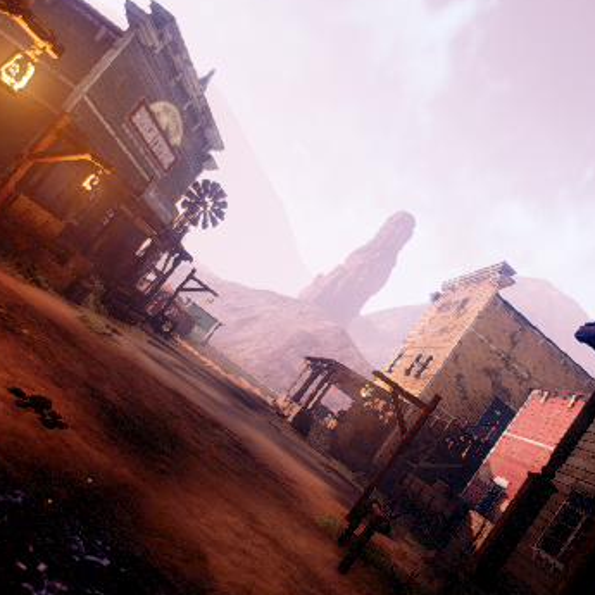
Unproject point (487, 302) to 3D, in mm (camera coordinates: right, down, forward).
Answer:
(9338, 270, 26219)

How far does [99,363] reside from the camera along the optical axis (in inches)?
407

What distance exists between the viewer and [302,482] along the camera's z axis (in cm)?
1245

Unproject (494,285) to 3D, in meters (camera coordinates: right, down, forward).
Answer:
(9.89, -0.58, 26.85)

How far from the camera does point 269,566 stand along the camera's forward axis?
18.2 ft

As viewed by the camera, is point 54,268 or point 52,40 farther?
point 54,268

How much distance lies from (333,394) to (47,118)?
5509 cm

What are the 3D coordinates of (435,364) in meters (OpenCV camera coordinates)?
(6.90, 3.37, 26.57)

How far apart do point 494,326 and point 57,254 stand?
61.3 ft

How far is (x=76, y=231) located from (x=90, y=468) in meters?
20.1

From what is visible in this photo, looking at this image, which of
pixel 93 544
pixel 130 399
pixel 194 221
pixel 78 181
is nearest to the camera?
pixel 93 544

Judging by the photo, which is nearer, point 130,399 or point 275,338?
point 130,399

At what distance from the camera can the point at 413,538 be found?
15.7m

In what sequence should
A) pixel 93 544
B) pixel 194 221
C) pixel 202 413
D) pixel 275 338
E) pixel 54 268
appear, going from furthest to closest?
pixel 275 338 → pixel 194 221 → pixel 54 268 → pixel 202 413 → pixel 93 544

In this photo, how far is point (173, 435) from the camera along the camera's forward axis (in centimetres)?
857

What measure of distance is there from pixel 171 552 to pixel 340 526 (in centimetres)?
536

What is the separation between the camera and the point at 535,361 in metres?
26.2

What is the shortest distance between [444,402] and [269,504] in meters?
19.0

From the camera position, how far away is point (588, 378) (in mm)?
26199

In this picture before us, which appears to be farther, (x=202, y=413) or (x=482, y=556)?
(x=202, y=413)

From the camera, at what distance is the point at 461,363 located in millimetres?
25832

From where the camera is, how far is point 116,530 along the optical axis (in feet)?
14.0

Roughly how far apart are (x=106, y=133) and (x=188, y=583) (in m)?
20.0
